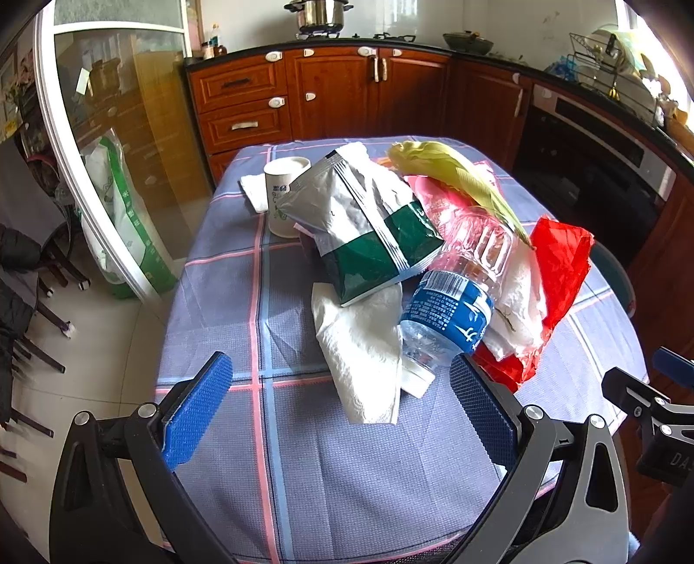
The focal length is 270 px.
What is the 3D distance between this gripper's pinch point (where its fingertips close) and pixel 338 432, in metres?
0.086

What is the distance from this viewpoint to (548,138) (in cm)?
59.8

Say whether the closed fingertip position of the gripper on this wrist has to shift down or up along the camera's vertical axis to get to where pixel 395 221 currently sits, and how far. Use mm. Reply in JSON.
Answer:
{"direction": "up", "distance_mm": 85}

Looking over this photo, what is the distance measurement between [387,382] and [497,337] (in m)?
0.103

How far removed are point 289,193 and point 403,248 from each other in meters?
0.105

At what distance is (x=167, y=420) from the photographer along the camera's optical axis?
6.0cm

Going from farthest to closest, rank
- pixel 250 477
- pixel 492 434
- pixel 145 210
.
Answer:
pixel 145 210 > pixel 250 477 > pixel 492 434

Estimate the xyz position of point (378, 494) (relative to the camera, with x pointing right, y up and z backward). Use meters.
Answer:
(0.026, -0.145, -0.140)

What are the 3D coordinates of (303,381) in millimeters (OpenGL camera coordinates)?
(-30, -79, -203)

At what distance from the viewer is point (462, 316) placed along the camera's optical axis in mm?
165

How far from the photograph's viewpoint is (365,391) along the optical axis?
0.521 feet

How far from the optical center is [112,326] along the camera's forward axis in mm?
882

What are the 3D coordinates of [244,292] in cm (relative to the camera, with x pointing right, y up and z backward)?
(-10.0, -0.9, -26.6)

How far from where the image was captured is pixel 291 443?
168mm

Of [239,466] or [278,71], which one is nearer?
[239,466]

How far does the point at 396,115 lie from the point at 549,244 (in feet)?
3.911

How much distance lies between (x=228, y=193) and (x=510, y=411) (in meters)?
0.463

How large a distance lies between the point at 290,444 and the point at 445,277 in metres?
0.166

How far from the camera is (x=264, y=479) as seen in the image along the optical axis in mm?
147

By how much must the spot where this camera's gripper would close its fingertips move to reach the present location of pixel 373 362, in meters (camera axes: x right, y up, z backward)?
(0.023, -0.020, -0.049)

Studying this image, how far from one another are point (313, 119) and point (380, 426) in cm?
125.9

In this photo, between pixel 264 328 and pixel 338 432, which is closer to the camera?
pixel 338 432

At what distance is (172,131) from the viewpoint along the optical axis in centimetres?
71.8

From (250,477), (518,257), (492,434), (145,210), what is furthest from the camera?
(145,210)

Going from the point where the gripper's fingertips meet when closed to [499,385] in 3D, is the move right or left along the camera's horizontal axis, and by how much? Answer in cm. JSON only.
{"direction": "right", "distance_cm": 5.7}

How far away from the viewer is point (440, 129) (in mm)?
1140

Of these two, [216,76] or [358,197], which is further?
[216,76]
